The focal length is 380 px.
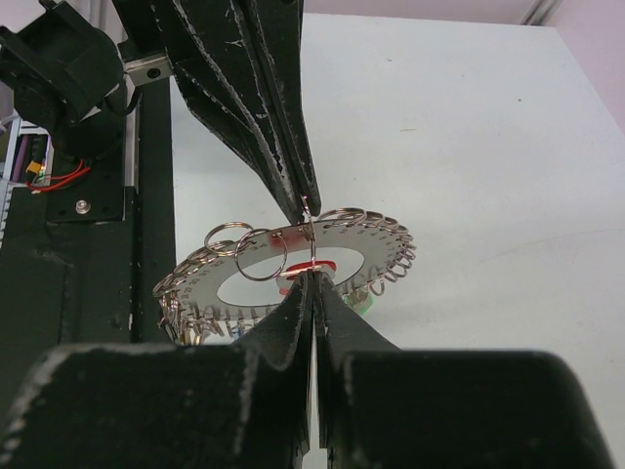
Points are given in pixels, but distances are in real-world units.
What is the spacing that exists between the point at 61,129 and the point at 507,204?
52.6 centimetres

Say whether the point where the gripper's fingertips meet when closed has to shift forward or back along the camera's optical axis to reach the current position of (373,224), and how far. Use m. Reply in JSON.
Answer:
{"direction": "forward", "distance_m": 0.043}

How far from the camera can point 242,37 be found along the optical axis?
13.2 cm

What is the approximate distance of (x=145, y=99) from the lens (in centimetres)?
47.8

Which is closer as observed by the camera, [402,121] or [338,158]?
[338,158]

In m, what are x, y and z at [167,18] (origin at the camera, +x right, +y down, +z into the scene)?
(-0.058, -0.085, 0.147)

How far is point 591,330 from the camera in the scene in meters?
0.45

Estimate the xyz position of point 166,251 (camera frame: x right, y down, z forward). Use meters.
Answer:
(-0.156, 0.015, 0.396)

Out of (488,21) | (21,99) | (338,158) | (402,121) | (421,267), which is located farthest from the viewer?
(488,21)

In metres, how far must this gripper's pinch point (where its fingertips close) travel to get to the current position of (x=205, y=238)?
0.27

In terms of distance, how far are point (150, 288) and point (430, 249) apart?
1.030 feet

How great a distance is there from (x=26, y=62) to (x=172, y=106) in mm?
194

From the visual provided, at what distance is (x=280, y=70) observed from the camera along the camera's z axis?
13.9 centimetres

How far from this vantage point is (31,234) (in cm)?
37.0

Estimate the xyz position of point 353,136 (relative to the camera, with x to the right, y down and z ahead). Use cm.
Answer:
(4.9, -13.5, 51.5)

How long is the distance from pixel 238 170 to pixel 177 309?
278 millimetres

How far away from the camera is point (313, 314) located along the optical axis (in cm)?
10.4

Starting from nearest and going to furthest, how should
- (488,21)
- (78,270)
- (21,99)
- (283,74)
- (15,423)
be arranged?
(15,423) < (283,74) < (21,99) < (78,270) < (488,21)

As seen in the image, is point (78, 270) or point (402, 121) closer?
point (78, 270)

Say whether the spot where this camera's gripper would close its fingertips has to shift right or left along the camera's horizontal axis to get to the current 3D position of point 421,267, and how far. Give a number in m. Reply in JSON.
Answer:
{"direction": "right", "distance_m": 0.124}

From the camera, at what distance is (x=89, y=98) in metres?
0.33

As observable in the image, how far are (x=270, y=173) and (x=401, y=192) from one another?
1.178 ft

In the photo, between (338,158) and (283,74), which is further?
(338,158)

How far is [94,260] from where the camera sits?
0.37 meters

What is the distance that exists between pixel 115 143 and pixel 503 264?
47.7cm

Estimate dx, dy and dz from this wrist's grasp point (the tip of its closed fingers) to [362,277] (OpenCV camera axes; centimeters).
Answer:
(2.8, 0.7, 7.2)

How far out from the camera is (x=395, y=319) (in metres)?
0.41
